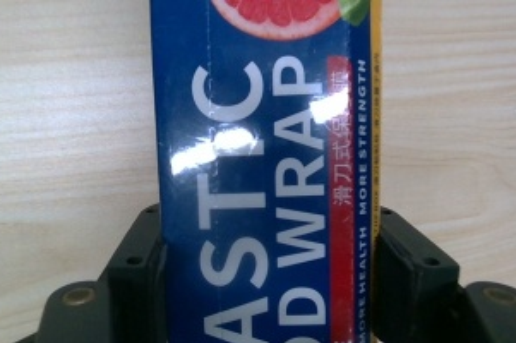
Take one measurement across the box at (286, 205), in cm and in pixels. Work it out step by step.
True size ≈ 4.7 cm
Endpoints: (162, 205), (378, 205)
Size in pixels = 378 − 162 = 216 px
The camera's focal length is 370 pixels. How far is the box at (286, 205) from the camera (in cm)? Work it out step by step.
Depth = focal length × true size / size in pixels = 370 × 4.7 / 216 = 8.1 cm
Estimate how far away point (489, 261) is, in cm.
18.8
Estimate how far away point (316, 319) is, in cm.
8.0
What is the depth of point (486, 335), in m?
0.058
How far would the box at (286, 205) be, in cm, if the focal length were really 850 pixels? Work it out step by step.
Depth = focal length × true size / size in pixels = 850 × 4.7 / 216 = 18.5 cm
